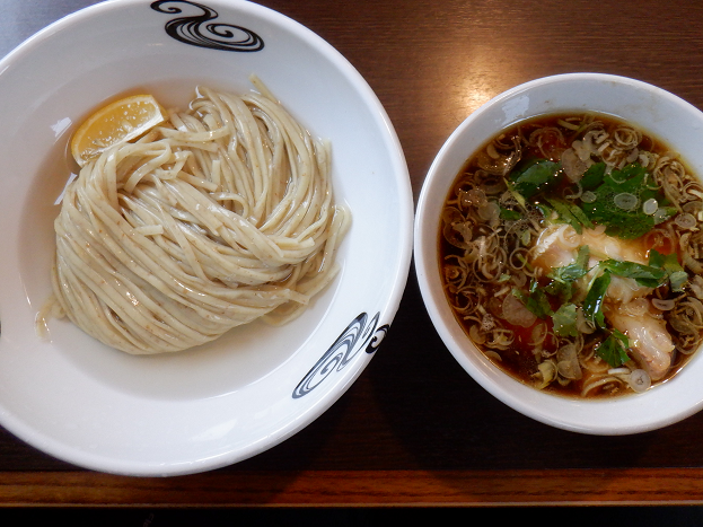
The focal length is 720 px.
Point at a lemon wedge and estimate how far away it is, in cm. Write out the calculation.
Position in the image: (115, 125)
Edges: (70, 150), (157, 103)
Span in the image = sqrt((157 - 70)**2 + (150 - 103)**2) = 99 px
Actual span ~ 5.0 cm
Distance = focal length * actual span / span in the image = 720 * 5.0 / 99 = 36.4 cm
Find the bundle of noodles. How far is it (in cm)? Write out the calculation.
Position in the image: (198, 228)
Edges: (49, 312), (328, 160)
Span in the image = sqrt((328 - 49)**2 + (312 - 160)**2) = 318 px
Actual span ~ 15.6 cm
Distance = focal length * actual span / span in the image = 720 * 15.6 / 318 = 35.3 cm
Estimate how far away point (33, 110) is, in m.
0.342
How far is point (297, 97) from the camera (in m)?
0.357
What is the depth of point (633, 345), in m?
0.345
